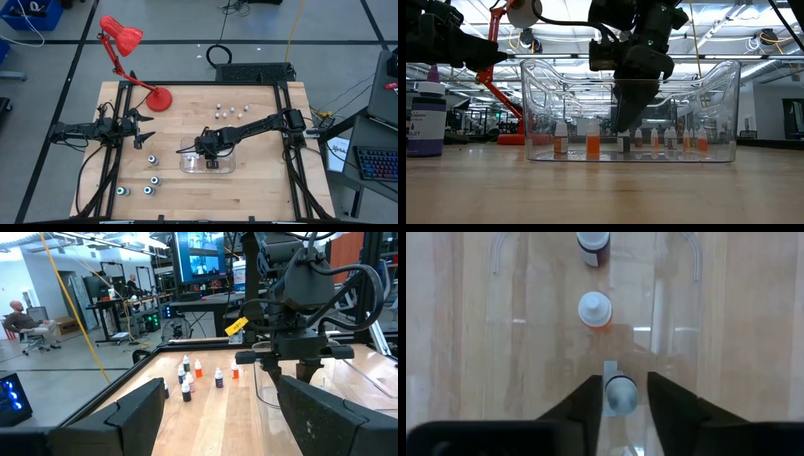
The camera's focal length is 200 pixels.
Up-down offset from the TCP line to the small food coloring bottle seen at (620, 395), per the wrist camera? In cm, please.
down by 0.4
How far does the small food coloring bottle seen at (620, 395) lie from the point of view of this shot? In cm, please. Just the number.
10.2
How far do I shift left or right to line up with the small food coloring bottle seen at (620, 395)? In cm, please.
left by 0.3
